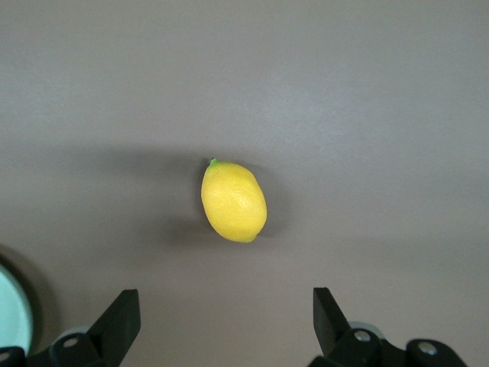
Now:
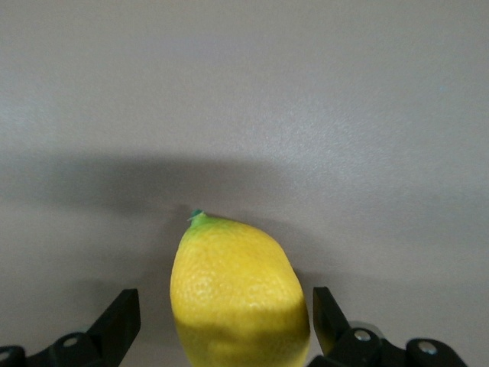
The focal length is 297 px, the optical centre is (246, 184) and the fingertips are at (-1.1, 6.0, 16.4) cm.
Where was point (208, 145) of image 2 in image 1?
[215, 126]
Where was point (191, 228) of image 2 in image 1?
[210, 168]
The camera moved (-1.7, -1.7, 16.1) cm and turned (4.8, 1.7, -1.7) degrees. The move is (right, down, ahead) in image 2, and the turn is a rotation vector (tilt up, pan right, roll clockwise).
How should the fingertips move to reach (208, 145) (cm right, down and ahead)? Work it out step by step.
Same point in image 1: (215, 126)
Lens distortion: small
Without the rotation = (215, 126) rotated by (-4.8, -1.7, 1.7) degrees = (208, 150)
Disparity in y = 150 - 145 = 5 px, too small to triangulate
Estimated depth: about 16.3 cm
Right of the camera = (x - centre x) * depth / focal length = (208 - 246) * 16.3 / 297 = -2.1 cm
Down from the camera = (y - centre y) * depth / focal length = (145 - 184) * 16.3 / 297 = -2.1 cm
From the fingertips = (right, down, depth) - fingertips = (-2.1, -2.1, 16.3) - (-1.1, 6.0, 16.4) = (-1.0, -8.1, -0.1) cm
Is that point where the fingertips would close? no
